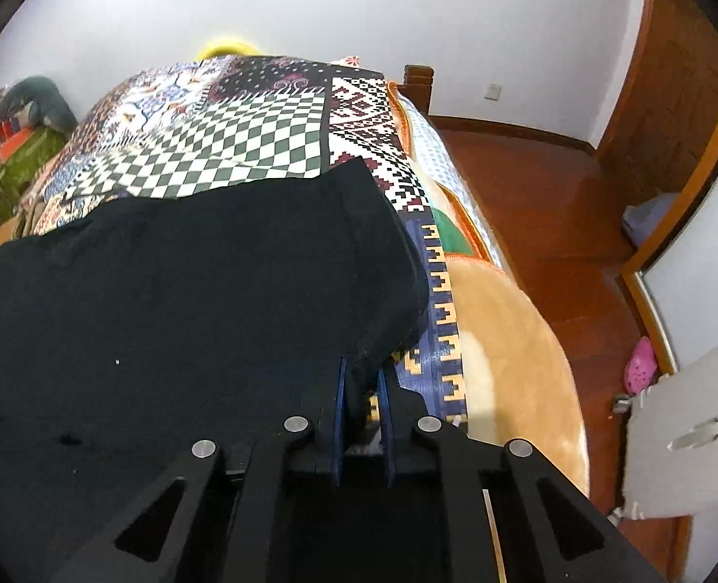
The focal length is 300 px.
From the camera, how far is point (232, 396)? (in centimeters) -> 11.1 cm
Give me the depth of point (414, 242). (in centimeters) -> 17.4 cm
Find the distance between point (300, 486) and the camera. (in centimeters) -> 5.9 cm
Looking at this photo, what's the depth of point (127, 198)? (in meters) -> 0.163 m
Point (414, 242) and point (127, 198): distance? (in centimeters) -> 21.0 cm
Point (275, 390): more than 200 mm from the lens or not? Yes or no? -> no
